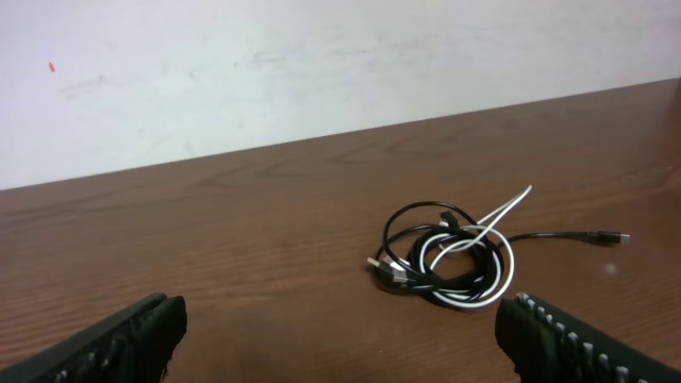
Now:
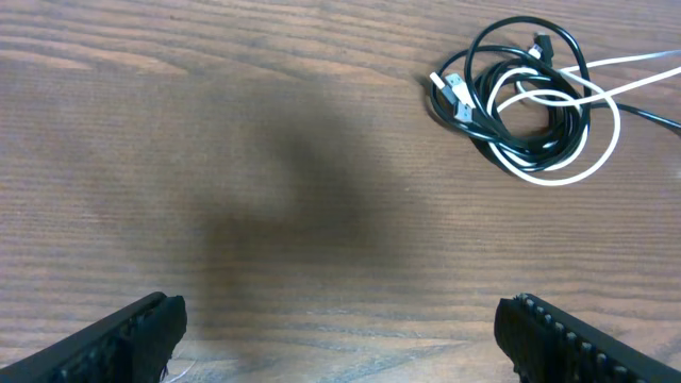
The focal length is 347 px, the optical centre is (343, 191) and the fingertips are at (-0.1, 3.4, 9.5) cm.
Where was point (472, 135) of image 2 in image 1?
[415, 290]
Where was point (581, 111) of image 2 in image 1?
[485, 246]
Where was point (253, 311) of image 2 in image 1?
out of view
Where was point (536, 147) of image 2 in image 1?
[468, 282]
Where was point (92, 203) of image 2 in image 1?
out of view
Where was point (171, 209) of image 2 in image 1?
out of view
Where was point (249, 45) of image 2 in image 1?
[235, 284]
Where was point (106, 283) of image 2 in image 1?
out of view
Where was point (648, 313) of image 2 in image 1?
out of view
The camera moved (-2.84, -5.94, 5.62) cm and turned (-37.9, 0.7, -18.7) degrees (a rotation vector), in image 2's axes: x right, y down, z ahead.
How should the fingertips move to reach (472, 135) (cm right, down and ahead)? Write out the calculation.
In image 1: (415, 290)
Lens distortion: small
Without the rotation = (415, 290) rotated by (37.9, -0.7, 18.7) degrees = (414, 74)
Parallax in y = 74 - 135 = -61 px
Pixels from centre = 74 - 191 = -117 px
Depth = (focal length * move down - pixels from centre * move ahead) / parallax = (347 * (-5.94) - (-117) * 5.62) / (-61) = (-2061.18 - (-657.54)) / (-61) = -1403.64 / (-61) = 23.0 cm
Right of the camera = (x - centre x) * depth / focal length = (472 - 343) * 23.0 / 347 = 8.6 cm
Down from the camera = (y - centre y) * depth / focal length = (135 - 191) * 23.0 / 347 = -3.7 cm
From the fingertips = (right, down, depth) - fingertips = (8.6, -3.7, 23.0) - (-0.1, 3.4, 9.5) = (8.7, -7.1, 13.5) cm
Between the fingers? no
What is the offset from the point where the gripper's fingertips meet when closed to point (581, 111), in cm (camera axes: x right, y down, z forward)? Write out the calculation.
In image 1: (485, 246)
Lens distortion: small
Without the rotation = (485, 246) rotated by (37.9, -0.7, 18.7) degrees = (504, 54)
Parallax in x = 504 - 581 = -77 px
Pixels from centre = 504 - 343 = 161 px
Depth = (focal length * move right - pixels from centre * move ahead) / parallax = (347 * (-2.84) - 161 * 5.62) / (-77) = (-985.48 - 904.82) / (-77) = -1890.3 / (-77) = 24.5 cm
Right of the camera ~ 17.0 cm
Down from the camera ~ -5.8 cm
From the fingertips = (right, down, depth) - fingertips = (17.0, -5.8, 24.5) - (-0.1, 3.4, 9.5) = (17.1, -9.2, 15.0) cm
Between the fingers? no
